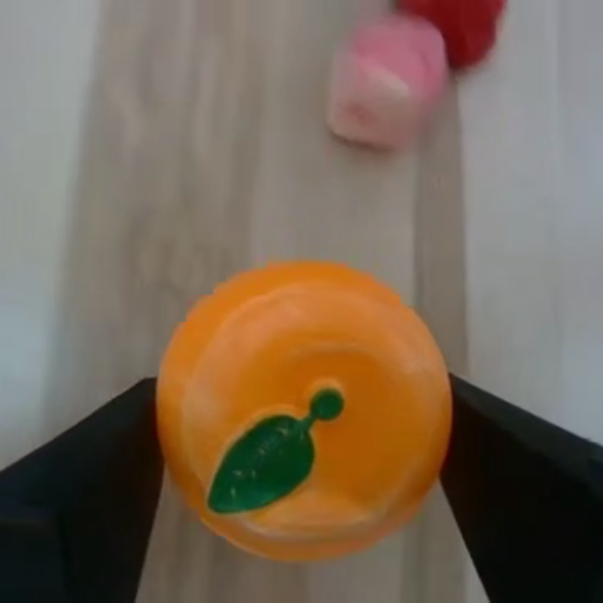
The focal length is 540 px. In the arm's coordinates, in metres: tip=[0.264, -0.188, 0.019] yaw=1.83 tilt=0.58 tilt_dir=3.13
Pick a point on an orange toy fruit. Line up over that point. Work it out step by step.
Orange toy fruit: at (302, 411)
Going straight down, the gripper lands at: (294, 401)
Offset right in the picture ≈ -0.006 m
Offset up in the picture ≈ -0.003 m
Picture right, in the arm's axes = (cos(yaw), sin(yaw)) = (cos(1.83), sin(1.83)) = (-0.256, 0.967)
Picture up, in the arm's axes = (-sin(yaw), cos(yaw)) = (-0.967, -0.256)
Move = offset right × picture right + offset up × picture up = -0.006 × (-0.256, 0.967) + (-0.003) × (-0.967, -0.256) = (0.004, -0.005) m
Goal = tip + move = (0.264, -0.188) + (0.004, -0.005) = (0.268, -0.193) m
Distance to move = √(0.004² + (-0.005)²) = 0.006 m
Already lined up (within 0.02 m)? 0.006 < 0.02, so yes
